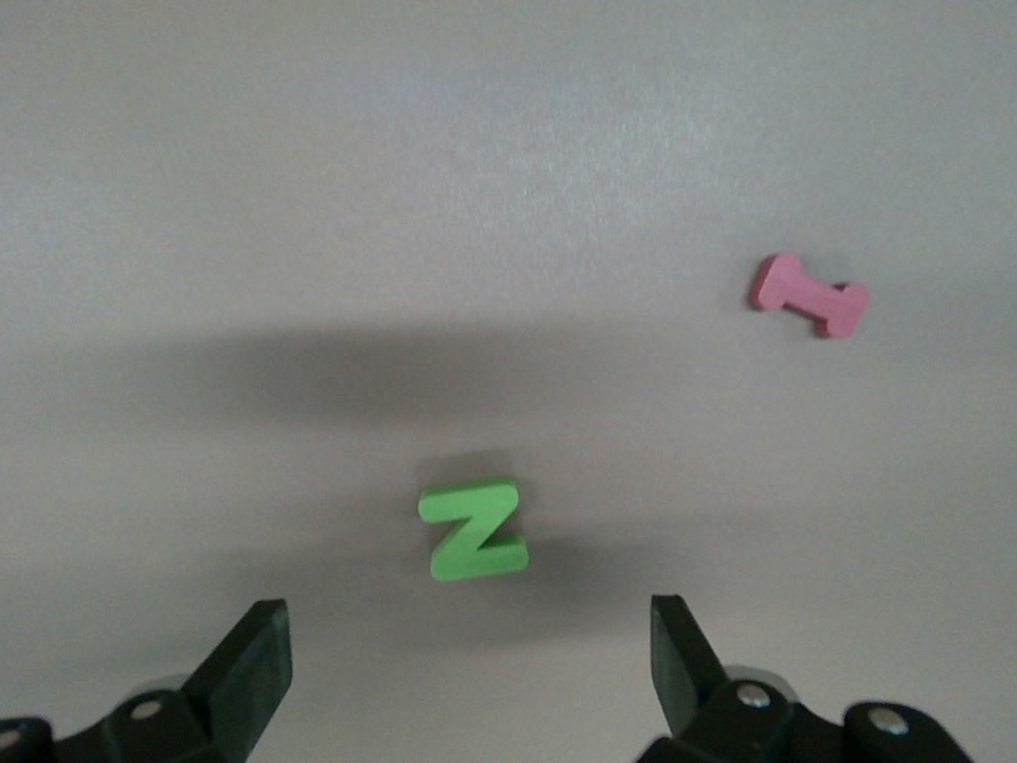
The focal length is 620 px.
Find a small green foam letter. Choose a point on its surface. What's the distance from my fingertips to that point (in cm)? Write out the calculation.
Where the fingertips would meet: at (471, 608), depth ≈ 16.4 cm
Small green foam letter: at (471, 552), depth ≈ 19.3 cm
Forward = object depth − fingertip depth = 19.3 − 16.4 = 2.9 cm
Right of the fingertips ≈ -0.2 cm
Down from the fingertips ≈ -0.7 cm
Total distance = √(forward² + right² + down²) = √(2.9² + (-0.2)² + (-0.7)²) = 3.0 cm
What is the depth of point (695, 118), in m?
0.18
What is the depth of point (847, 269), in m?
0.19
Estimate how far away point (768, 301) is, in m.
0.18
